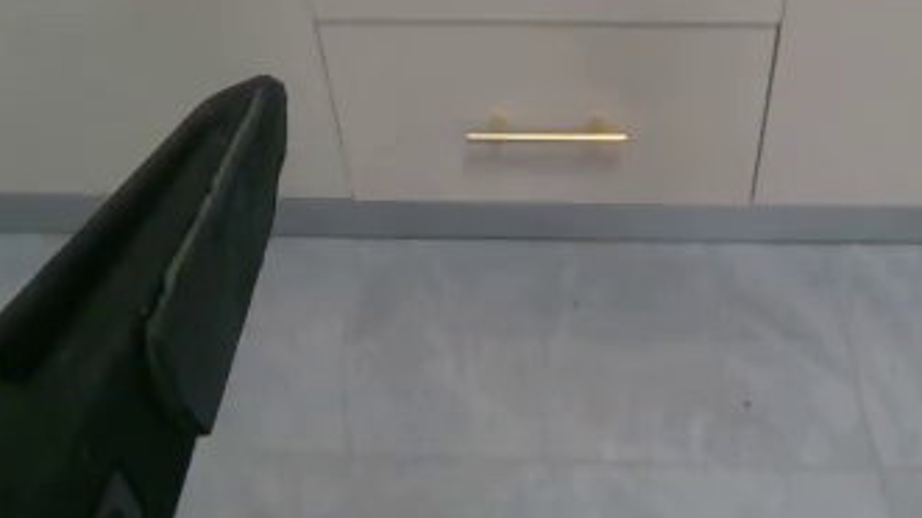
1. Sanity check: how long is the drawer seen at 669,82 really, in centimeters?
38.5
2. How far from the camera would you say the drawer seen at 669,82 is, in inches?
31.4
